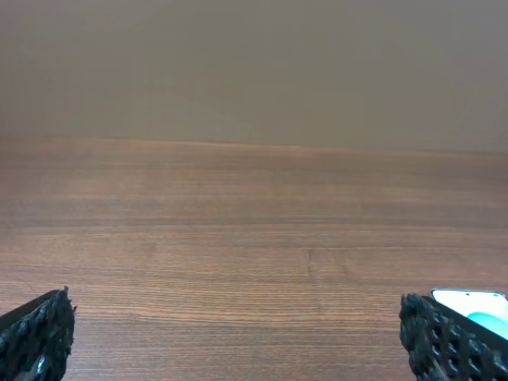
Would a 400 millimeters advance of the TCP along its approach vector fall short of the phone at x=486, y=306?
no
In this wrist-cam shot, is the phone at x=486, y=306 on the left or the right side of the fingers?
The answer is right.
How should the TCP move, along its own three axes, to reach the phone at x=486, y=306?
It's 220 millimeters to the right, 165 millimeters down and 166 millimeters forward in the gripper's frame.
